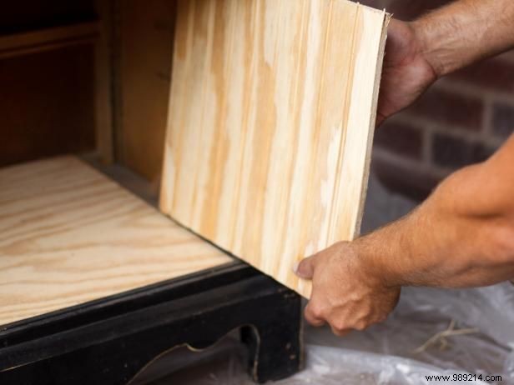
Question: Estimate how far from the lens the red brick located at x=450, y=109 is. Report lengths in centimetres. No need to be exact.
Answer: about 384cm

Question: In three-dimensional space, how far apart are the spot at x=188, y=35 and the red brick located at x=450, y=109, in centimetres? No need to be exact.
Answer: about 95cm

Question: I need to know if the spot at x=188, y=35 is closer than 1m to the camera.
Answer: no

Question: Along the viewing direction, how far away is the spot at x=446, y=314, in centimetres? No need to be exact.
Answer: about 347cm

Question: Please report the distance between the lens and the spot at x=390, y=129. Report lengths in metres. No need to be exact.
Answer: about 4.01m

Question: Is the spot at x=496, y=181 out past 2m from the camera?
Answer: yes

